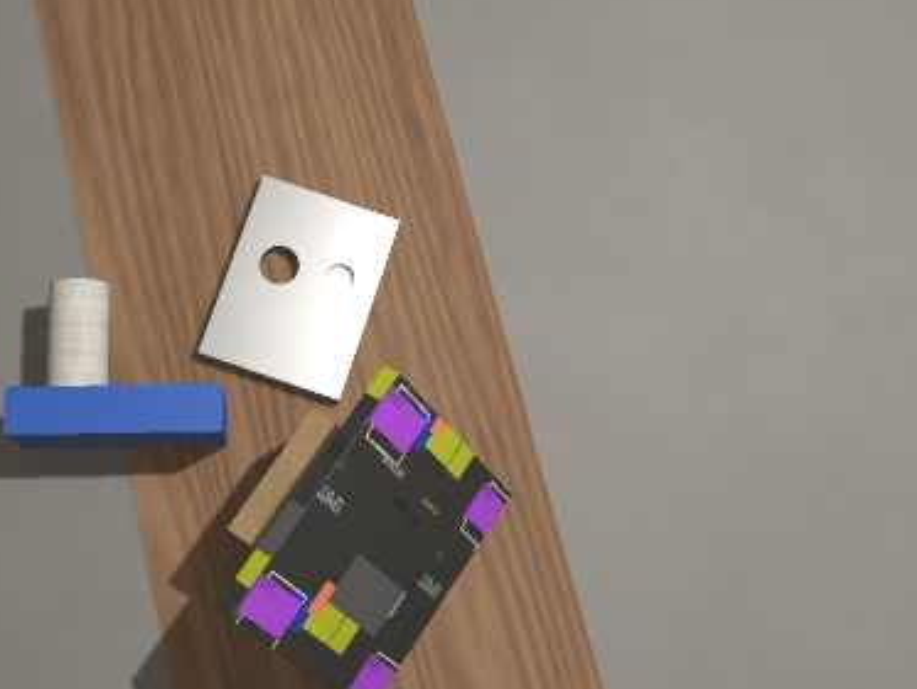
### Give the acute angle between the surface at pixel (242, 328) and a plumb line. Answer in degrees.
roughly 90°

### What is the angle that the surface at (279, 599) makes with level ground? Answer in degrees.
roughly 51°

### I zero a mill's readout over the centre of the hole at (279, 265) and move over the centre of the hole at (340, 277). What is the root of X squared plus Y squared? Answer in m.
roughly 0.04 m

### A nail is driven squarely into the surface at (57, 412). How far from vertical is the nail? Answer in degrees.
roughly 0°

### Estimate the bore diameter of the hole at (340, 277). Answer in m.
roughly 0.02 m

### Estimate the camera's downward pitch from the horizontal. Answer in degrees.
roughly 77°

